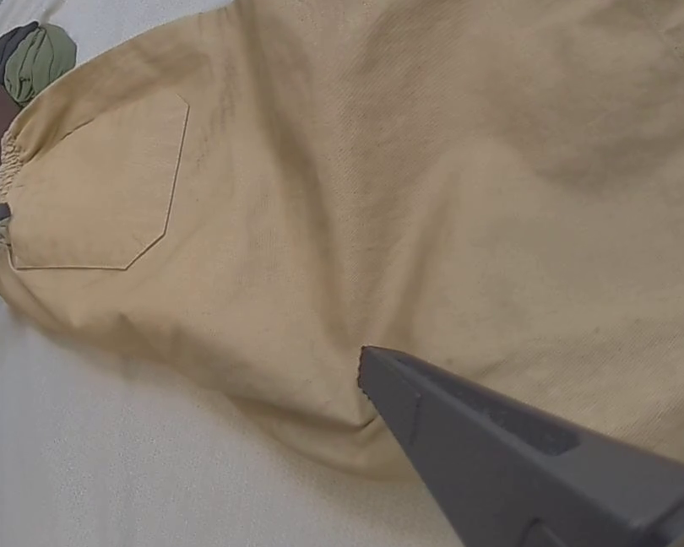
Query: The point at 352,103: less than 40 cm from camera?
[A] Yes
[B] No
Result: A
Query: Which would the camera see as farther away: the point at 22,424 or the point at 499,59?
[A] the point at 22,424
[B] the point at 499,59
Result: A
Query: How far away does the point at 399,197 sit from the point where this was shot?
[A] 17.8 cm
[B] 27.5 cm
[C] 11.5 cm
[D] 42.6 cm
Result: A
